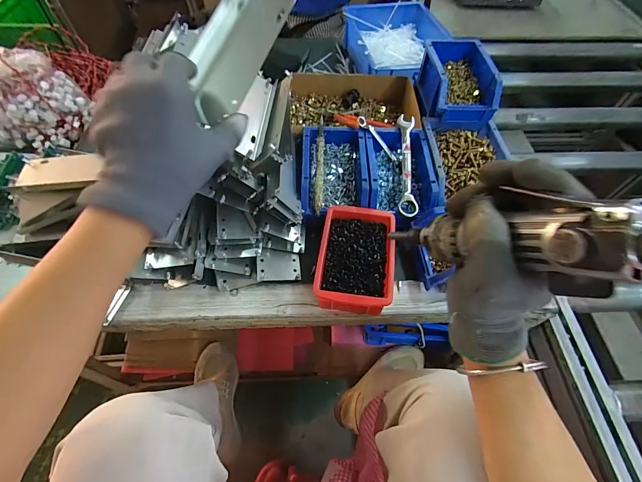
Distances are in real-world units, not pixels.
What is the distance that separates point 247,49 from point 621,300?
2.086 ft

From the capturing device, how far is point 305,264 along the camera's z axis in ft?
1.532

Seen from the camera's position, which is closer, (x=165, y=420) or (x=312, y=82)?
(x=165, y=420)

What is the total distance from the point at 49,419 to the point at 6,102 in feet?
2.380

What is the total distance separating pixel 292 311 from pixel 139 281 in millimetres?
214

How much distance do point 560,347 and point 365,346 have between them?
1.335 ft

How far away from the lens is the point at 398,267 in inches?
18.62

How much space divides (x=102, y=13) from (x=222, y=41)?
2.245 metres

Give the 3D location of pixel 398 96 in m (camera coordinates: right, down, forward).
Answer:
(0.161, -0.300, 0.663)

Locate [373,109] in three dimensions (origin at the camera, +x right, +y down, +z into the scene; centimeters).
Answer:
(10.8, -27.4, 66.2)

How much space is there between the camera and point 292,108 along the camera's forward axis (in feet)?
2.115

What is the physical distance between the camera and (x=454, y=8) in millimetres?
1025

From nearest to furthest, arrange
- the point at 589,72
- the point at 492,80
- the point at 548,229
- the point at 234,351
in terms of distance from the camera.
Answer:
the point at 548,229 → the point at 492,80 → the point at 234,351 → the point at 589,72

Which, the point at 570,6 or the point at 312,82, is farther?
the point at 570,6

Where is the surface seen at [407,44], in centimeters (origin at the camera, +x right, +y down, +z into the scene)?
(20.7, -47.0, 76.1)

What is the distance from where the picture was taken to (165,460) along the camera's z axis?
27.5 centimetres

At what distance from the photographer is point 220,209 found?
1.480ft

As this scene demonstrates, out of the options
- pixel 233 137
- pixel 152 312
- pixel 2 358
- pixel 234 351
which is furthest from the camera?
pixel 234 351

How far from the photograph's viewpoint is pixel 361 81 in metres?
0.645

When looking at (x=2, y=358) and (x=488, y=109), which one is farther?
(x=488, y=109)

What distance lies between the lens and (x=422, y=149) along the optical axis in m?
0.522

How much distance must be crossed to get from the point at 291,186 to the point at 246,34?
193 mm

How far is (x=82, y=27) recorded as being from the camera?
1.675 metres
